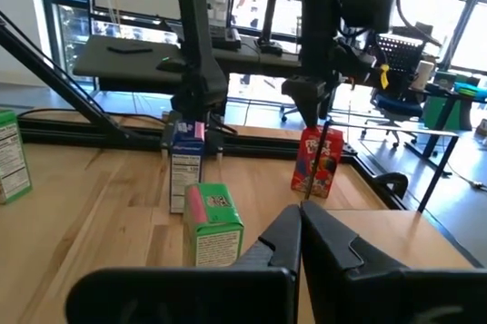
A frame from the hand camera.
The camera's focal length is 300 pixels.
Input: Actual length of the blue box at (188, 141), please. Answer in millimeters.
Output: 134 mm
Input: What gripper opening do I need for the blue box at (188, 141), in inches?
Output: 1.6 in
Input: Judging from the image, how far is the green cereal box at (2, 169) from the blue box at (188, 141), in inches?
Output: 9.3 in
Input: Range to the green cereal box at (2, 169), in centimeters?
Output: 36.9 cm
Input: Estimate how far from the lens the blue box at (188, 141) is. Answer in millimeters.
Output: 387 mm
